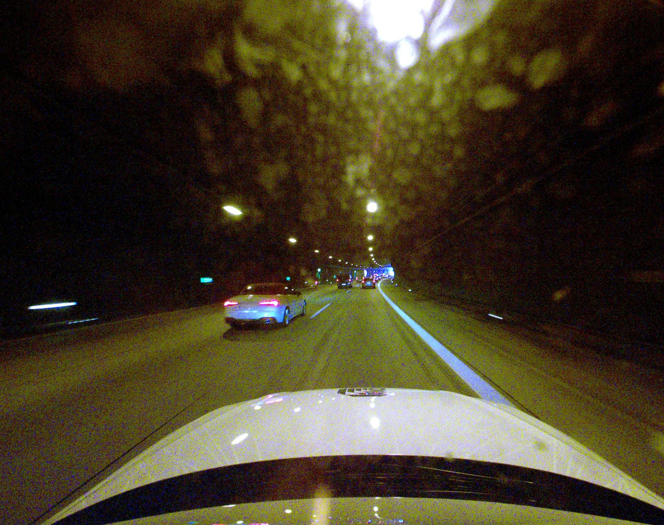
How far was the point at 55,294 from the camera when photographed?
11190 mm

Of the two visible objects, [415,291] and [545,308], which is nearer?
[545,308]

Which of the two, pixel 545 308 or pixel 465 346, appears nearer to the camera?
pixel 465 346

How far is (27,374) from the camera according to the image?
5.24 meters

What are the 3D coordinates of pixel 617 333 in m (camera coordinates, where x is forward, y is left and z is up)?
(5.61, -5.98, -1.45)

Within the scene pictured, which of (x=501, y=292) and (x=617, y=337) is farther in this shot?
(x=501, y=292)

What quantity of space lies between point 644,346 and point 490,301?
7.03 metres

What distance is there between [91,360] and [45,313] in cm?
693

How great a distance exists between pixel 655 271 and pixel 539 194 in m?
4.03

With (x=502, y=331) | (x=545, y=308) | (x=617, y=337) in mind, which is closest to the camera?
(x=617, y=337)

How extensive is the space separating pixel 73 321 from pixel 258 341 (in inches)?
321

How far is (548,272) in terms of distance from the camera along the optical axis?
310 inches

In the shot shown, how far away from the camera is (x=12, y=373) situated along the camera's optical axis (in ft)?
17.5

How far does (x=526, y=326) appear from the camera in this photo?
7630mm

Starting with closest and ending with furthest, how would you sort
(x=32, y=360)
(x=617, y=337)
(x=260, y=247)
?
(x=617, y=337) < (x=32, y=360) < (x=260, y=247)

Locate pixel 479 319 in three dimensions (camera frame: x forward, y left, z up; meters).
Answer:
(9.64, -5.09, -1.94)

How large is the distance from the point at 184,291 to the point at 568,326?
742 inches

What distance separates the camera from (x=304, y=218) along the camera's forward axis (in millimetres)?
17826

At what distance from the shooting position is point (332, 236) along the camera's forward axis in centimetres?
2516

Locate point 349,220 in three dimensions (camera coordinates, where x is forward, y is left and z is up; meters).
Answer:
(18.85, -1.19, 2.63)

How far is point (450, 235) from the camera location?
17194mm

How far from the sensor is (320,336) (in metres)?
7.76

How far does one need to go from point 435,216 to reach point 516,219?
29.6ft
